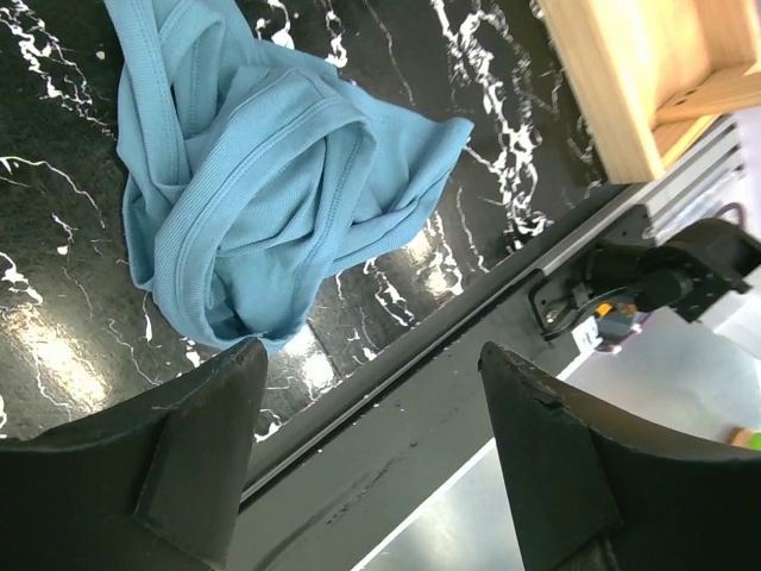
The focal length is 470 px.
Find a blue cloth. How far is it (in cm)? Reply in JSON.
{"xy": [276, 177], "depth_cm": 29.4}
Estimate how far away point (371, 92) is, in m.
0.378
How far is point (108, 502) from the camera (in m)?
0.063
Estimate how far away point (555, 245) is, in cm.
49.7
